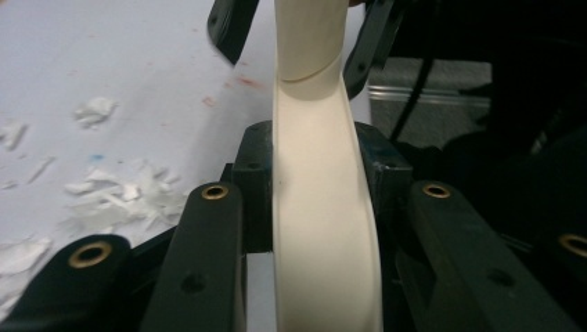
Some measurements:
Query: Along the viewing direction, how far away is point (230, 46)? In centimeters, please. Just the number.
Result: 14.3
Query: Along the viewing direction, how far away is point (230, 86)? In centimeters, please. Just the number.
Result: 30.0
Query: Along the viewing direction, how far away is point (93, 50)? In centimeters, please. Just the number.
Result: 34.6
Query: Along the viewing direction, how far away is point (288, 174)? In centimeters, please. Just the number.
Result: 8.9
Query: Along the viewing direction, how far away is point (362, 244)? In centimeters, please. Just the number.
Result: 7.7
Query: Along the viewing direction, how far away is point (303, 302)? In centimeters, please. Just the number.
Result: 7.2
